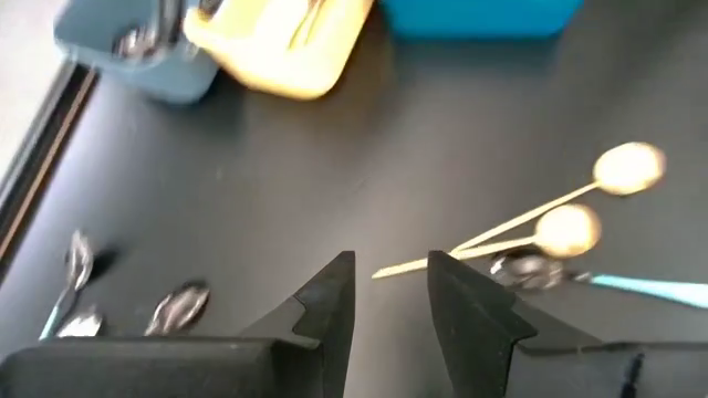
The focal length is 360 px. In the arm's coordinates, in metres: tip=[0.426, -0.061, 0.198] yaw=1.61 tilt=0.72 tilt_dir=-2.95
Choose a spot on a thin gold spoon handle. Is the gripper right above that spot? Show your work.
Thin gold spoon handle: at (534, 213)
Spot straight below the gripper: (404, 311)
Gap right in the image: about 0.112 m
Gap up in the image: about 0.075 m
Image right, in the arm's axes = (cos(yaw), sin(yaw)) = (cos(1.61), sin(1.61)) = (-0.039, 0.999)
Image up, in the arm's axes = (-sin(yaw), cos(yaw)) = (-0.999, -0.039)
Move = gap right * image right + gap up * image up = 0.112 * (-0.039, 0.999) + 0.075 * (-0.999, -0.039) = (-0.079, 0.109) m
New position = tip + move = (0.426, -0.061) + (-0.079, 0.109) = (0.347, 0.048) m
Distance to move = sqrt((-0.079)^2 + 0.109^2) = 0.135 m
Lined up (within 0.02 m)? 0.135 >= 0.02, so no
